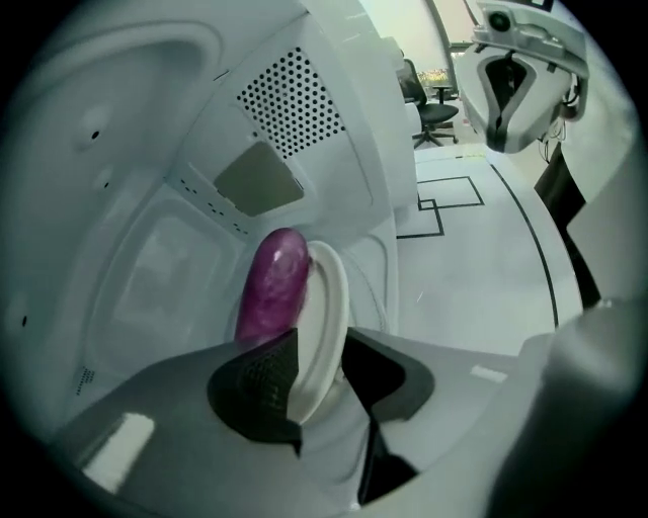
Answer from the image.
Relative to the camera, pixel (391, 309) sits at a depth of 12.0 centimetres.
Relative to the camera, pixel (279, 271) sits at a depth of 11.3 centimetres.
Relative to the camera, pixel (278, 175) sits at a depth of 13.8 centimetres.
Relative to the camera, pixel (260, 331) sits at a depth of 10.5 centimetres.
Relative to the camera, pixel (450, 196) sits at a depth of 17.9 centimetres.
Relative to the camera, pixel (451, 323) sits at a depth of 11.5 centimetres.
